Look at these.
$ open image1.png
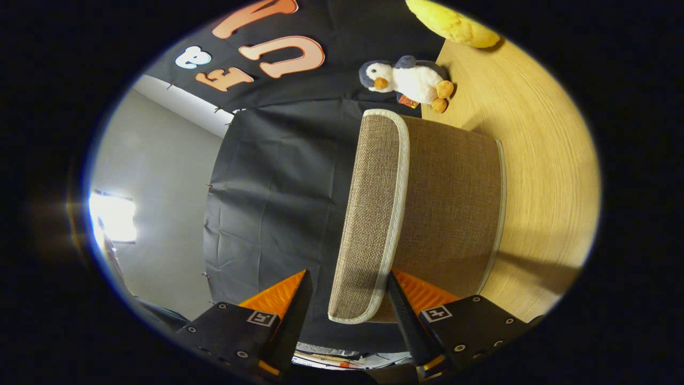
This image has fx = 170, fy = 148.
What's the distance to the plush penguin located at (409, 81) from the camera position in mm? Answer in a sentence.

The plush penguin located at (409, 81) appears at a camera distance of 284 mm.

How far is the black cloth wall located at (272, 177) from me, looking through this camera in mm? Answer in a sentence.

The z-distance from the camera to the black cloth wall located at (272, 177) is 966 mm.

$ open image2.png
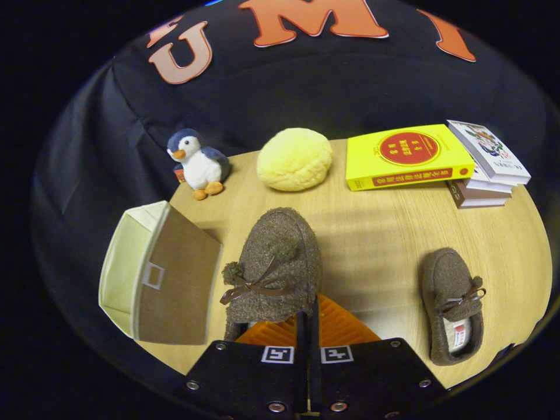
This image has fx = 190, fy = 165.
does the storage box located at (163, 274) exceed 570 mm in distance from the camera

no

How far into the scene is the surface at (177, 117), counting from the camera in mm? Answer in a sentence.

The surface at (177, 117) has a depth from the camera of 667 mm.

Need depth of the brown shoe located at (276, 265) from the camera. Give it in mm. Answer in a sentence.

In camera coordinates, the brown shoe located at (276, 265) has a depth of 131 mm.

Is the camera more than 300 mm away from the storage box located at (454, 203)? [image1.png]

no

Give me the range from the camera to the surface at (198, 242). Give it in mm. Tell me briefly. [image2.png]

The surface at (198, 242) is at a depth of 327 mm.

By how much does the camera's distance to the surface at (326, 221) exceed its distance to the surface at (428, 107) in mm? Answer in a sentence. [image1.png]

The depth gap between the surface at (428, 107) and the farther surface at (326, 221) is 431 mm.

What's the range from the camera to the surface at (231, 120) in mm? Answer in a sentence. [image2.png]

The camera sees the surface at (231, 120) at a depth of 620 mm.

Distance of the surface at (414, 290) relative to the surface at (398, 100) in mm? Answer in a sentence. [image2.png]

Measured point to point, the surface at (398, 100) and the surface at (414, 290) are 538 mm apart.

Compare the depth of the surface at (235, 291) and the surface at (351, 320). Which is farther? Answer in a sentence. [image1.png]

Between the surface at (235, 291) and the surface at (351, 320), the greater distance from the camera belongs to the surface at (235, 291).

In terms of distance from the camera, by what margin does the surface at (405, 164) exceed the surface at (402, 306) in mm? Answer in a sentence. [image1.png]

Along the viewing axis, the surface at (405, 164) lies beyond the surface at (402, 306) by 44 mm.

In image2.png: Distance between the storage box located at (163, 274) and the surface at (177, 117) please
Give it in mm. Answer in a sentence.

In the real scene, the storage box located at (163, 274) and the surface at (177, 117) are separated by 774 mm, point to point.

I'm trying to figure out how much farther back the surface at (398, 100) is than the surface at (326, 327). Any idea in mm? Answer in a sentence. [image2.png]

With the surface at (326, 327) set to zero depth, the surface at (398, 100) sits at 286 mm.

